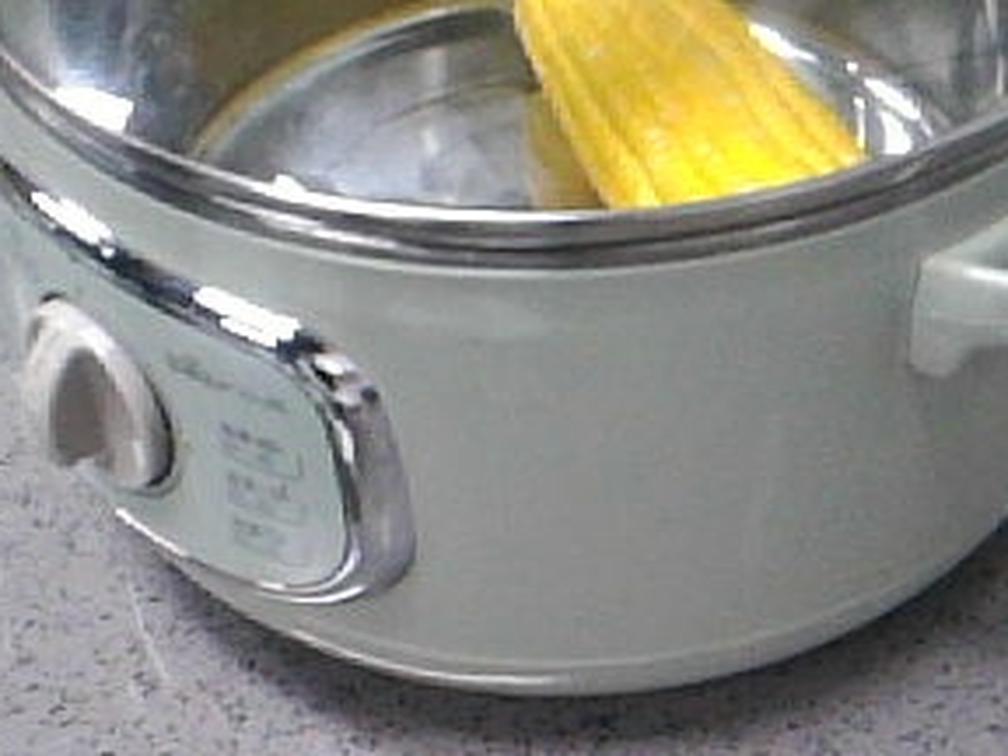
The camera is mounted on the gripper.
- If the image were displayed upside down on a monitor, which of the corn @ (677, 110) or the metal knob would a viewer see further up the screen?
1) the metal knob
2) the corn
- 1) the metal knob
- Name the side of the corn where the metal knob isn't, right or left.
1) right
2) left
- 1) right
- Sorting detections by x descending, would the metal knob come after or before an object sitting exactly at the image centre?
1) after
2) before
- 1) after
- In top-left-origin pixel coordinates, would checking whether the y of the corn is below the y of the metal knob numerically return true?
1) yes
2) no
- 1) yes
